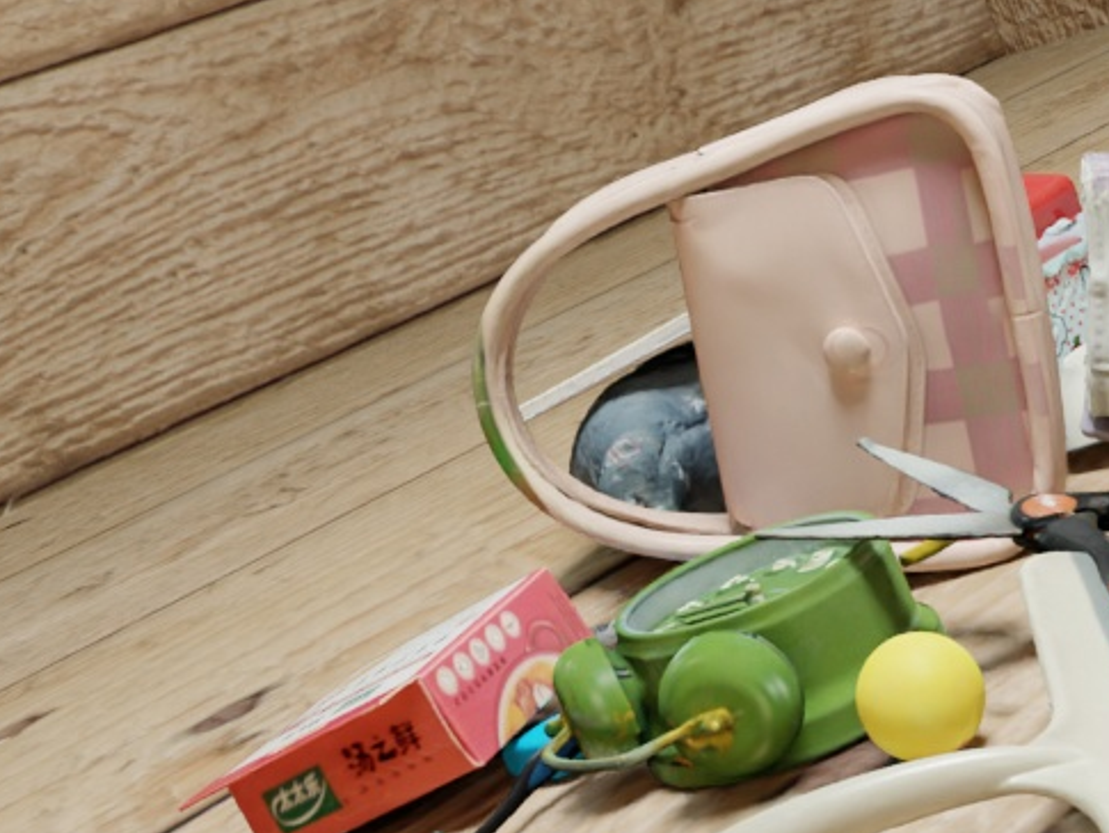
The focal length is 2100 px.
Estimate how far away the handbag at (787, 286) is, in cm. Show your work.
Edges: (477, 383), (1046, 274)
Physical size: about 23.5 cm
Size in the image = sqrt((1046 - 477)^2 + (383 - 274)^2) = 579 px
Distance = focal length * physical size / size in the image = 2100 * 23.5 / 579 = 85.2 cm
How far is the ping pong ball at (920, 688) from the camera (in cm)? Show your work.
Edges: (854, 697), (986, 697)
Physical size: about 4.1 cm
Size in the image = 986 - 854 = 132 px
Distance = focal length * physical size / size in the image = 2100 * 4.1 / 132 = 65.2 cm
